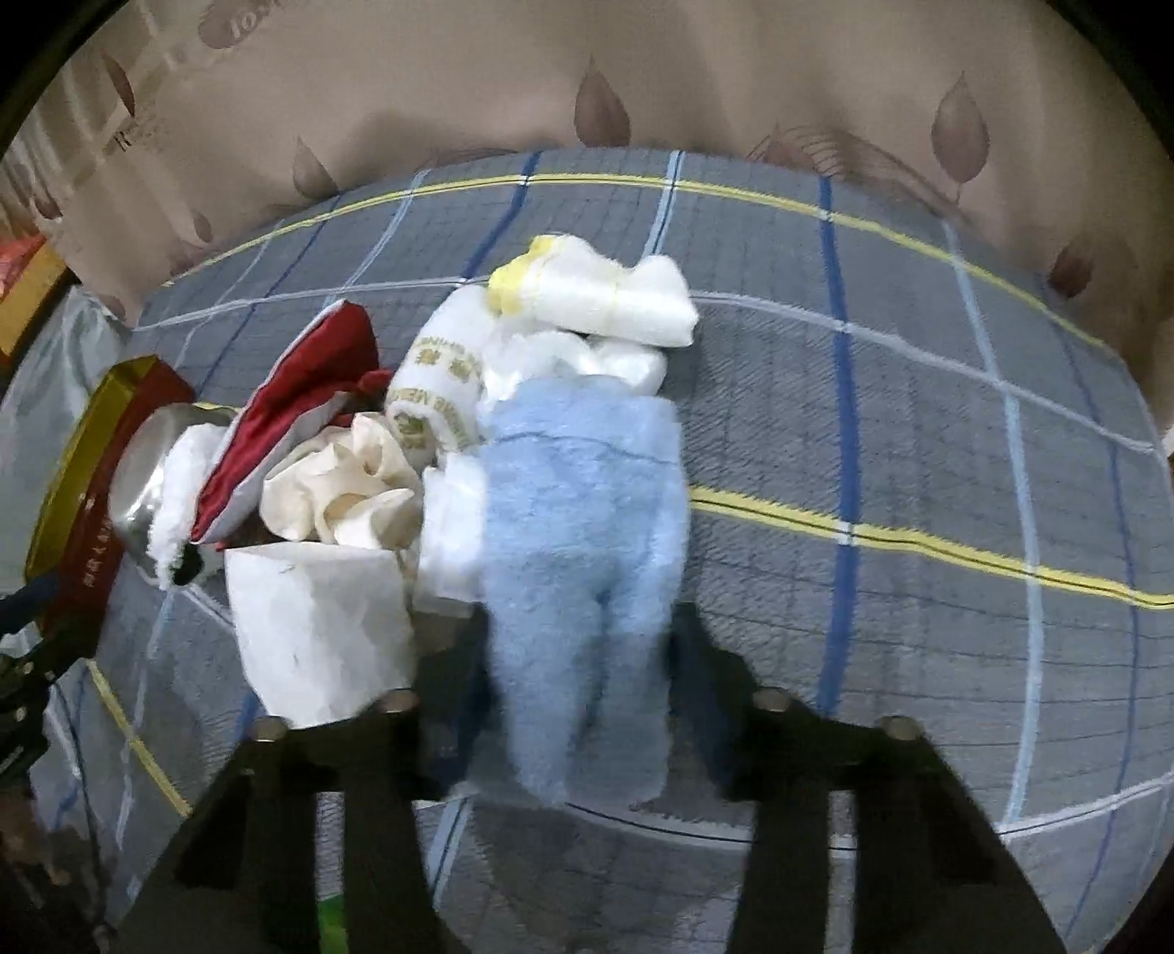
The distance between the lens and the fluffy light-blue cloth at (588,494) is 0.11 m.
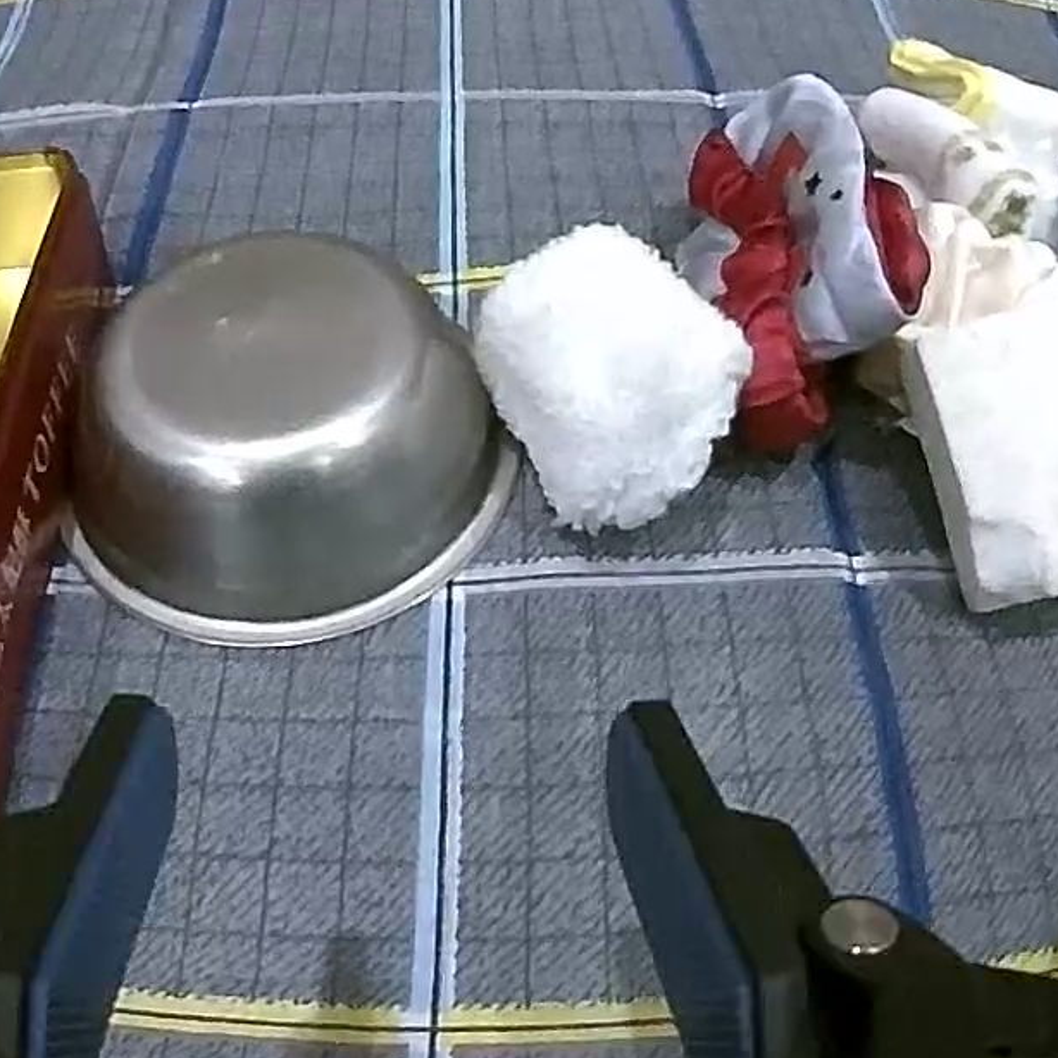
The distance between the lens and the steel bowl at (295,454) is 0.24 m.
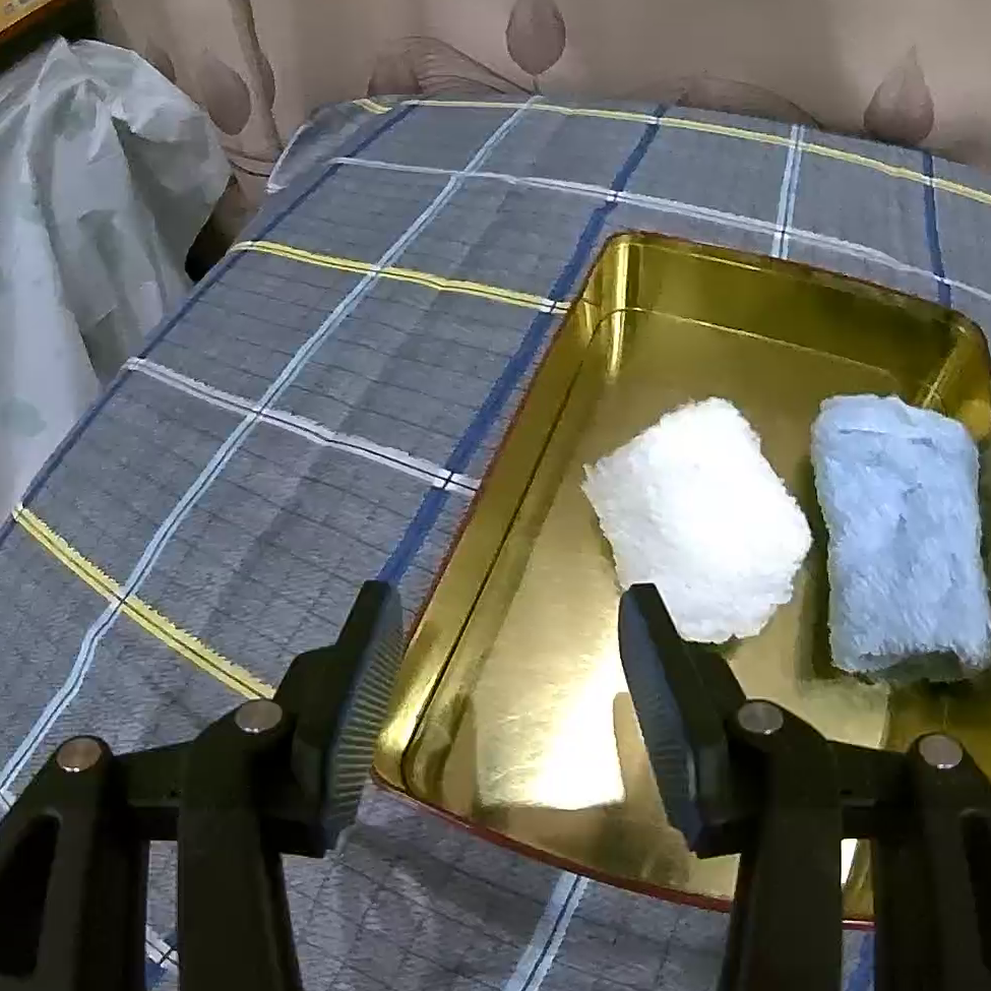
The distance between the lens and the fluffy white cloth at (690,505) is 0.18 m.
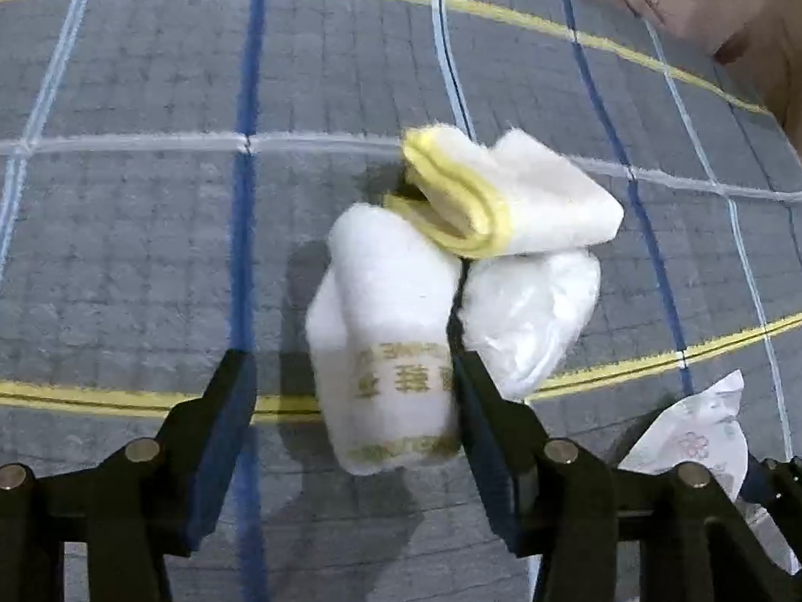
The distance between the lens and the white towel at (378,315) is 0.12 m.
